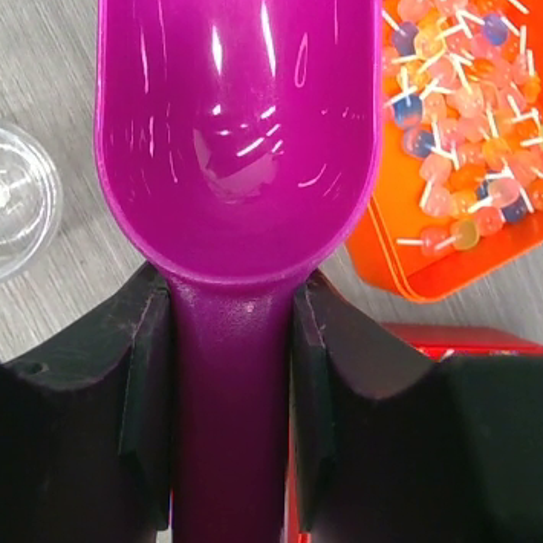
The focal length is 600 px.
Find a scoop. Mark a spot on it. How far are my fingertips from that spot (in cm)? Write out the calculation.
Where the fingertips would meet: pixel (235, 263), depth: about 14.9 cm
Scoop: pixel (239, 92), depth: about 13.6 cm
Ahead = object depth - fingertip depth = 13.6 - 14.9 = -1.3 cm
Right of the fingertips: about 0.1 cm
Down from the fingertips: about -4.0 cm
Straight-line distance = sqrt(ahead^2 + right^2 + down^2) = sqrt((-1.3)^2 + 0.1^2 + (-4.0)^2) = 4.2 cm
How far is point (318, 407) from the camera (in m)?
0.076
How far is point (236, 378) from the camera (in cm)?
11.4
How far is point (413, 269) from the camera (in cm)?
41.5
